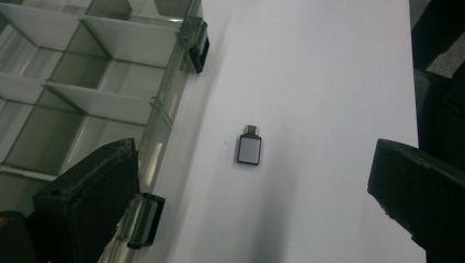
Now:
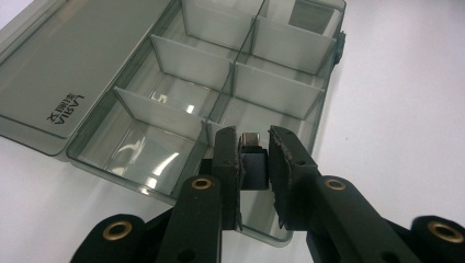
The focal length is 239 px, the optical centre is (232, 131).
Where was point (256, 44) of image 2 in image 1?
[108, 47]
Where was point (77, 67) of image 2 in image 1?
out of view
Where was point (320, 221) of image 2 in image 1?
on the gripper
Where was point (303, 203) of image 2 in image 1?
on the gripper
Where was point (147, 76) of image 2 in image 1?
out of view
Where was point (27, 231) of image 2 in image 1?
out of view
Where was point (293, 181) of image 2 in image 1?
on the gripper
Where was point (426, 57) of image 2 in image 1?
[326, 24]
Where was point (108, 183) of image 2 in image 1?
out of view
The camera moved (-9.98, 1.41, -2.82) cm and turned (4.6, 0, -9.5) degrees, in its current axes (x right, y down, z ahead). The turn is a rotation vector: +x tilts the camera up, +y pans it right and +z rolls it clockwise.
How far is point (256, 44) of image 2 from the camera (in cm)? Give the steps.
Same point in image 1: (108, 47)
Lens distortion: small
Corrected for the turn = (108, 47) rotated by (-4.6, 0, 9.5) degrees = (125, 49)
Parallax in x = 125 - 256 = -131 px
Pixels from centre = 125 - 232 = -107 px
Depth = (focal length * move right - pixels from centre * move ahead) / parallax = (239 * (-9.98) - (-107) * (-2.82)) / (-131) = (-2385.22 - 301.74) / (-131) = -2686.96 / (-131) = 20.5 cm
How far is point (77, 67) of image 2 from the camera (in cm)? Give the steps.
Same point in image 1: out of view, so can't triangulate
Depth by eye: about 19.9 cm
